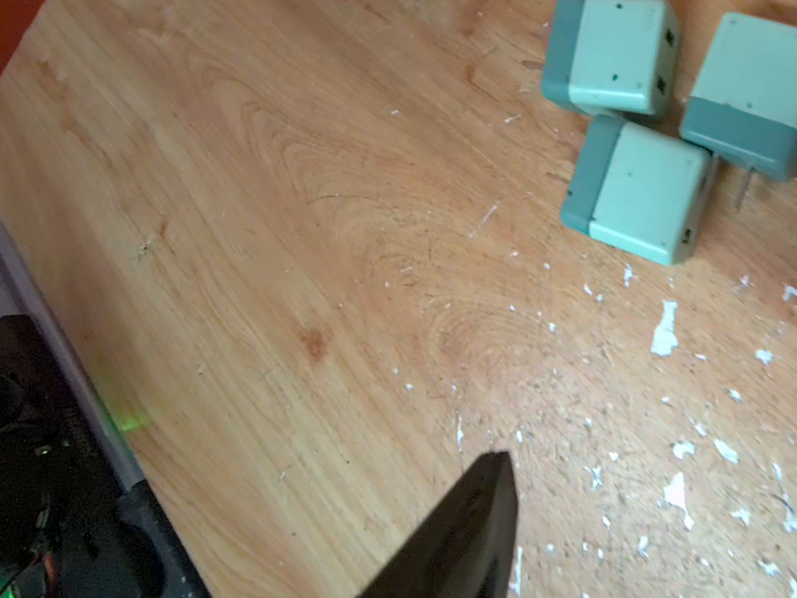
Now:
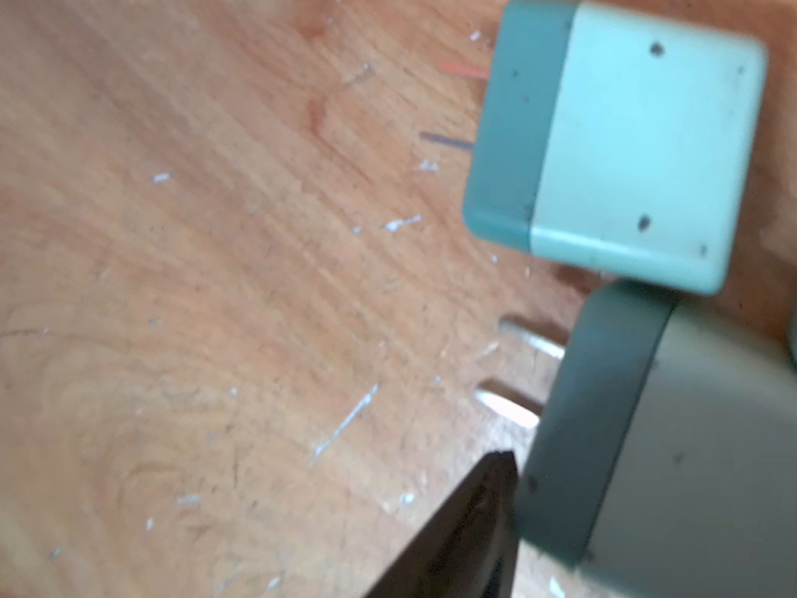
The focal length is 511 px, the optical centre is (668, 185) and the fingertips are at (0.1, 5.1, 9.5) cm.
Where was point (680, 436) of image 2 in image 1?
[630, 165]
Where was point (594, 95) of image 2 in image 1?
[593, 27]
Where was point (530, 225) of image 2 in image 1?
[568, 86]
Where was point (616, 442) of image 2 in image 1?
[604, 170]
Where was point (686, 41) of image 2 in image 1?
[631, 1]
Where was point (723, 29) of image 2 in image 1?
out of view
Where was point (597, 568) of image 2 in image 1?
[597, 224]
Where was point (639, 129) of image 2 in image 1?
[612, 39]
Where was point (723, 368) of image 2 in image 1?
[648, 136]
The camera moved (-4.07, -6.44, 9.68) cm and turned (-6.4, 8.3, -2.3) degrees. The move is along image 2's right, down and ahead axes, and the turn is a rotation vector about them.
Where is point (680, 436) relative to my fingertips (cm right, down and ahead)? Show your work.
Match in image 1: (630, 165)
Lens distortion: small
Corrected for the turn = (630, 165) rotated by (6.4, -8.3, 2.3) degrees = (555, 103)
Parallax in y = 103 - 436 = -333 px
Pixels from centre = 103 - 185 = -82 px
Depth = (focal length * move down - pixels from centre * move ahead) / parallax = (511 * (-6.44) - (-82) * 9.68) / (-333) = (-3290.84 - (-793.76)) / (-333) = -2497.08 / (-333) = 7.5 cm
Right of the camera ~ 0.2 cm
Down from the camera ~ 3.4 cm
Offset = (right, down, depth) - fingertips = (0.2, 3.4, 7.5) - (0.1, 5.1, 9.5) = (0.1, -1.7, -2.0) cm
Between the fingers? no
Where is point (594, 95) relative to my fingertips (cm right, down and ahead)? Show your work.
Match in image 1: (593, 27)
Lens distortion: small, but non-square pixels can throw off triangulation
Depth by eye ~ 8.3 cm
Right of the camera = (x - centre x) * depth / focal length = (594 - 668) * 8.3 / 511 = -1.2 cm
Down from the camera = (y - centre y) * depth / focal length = (95 - 185) * 8.3 / 511 = -1.5 cm
Offset = (right, down, depth) - fingertips = (-1.2, -1.5, 8.3) - (0.1, 5.1, 9.5) = (-1.3, -6.6, -1.2) cm
Between the fingers? no
